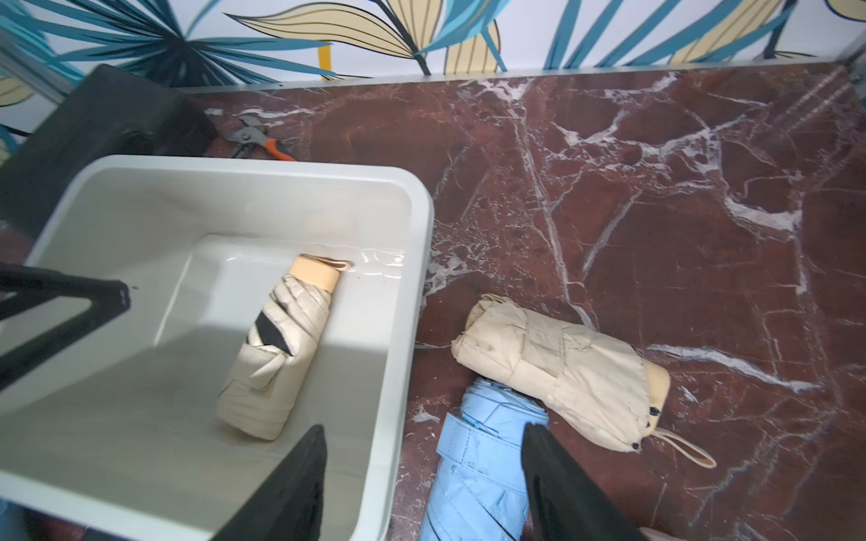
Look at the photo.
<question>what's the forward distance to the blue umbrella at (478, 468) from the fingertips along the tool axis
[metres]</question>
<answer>That'd be 0.082 metres.</answer>
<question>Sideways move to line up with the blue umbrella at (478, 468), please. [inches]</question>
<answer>Maybe 1.5 inches right.</answer>
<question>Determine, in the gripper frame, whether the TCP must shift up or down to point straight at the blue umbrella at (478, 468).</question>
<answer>It's down in the gripper's frame.</answer>
